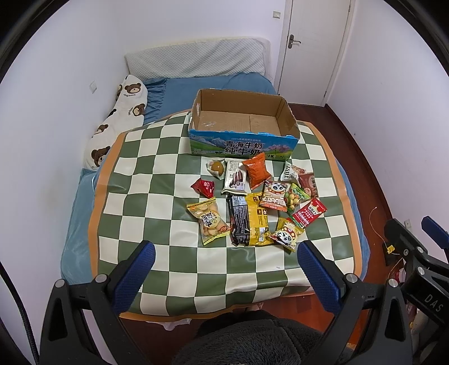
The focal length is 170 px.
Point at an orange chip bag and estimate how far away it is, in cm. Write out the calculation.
Location: (257, 170)
Edges: (253, 157), (261, 183)
Size in pixels = √((261 - 253)² + (183 - 157)²) = 27 px
Real size ≈ 7.7 cm
Depth = focal length × real size / size in pixels = 170 × 7.7 / 27 = 48.5 cm
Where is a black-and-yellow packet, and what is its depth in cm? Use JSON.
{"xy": [248, 221], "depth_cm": 42.1}
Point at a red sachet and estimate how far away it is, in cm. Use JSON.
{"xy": [203, 187], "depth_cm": 46.1}
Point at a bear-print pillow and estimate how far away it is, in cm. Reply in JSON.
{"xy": [118, 123], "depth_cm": 100.9}
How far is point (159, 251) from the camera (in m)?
0.375
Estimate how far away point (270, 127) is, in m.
0.588
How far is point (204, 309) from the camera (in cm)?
33.0
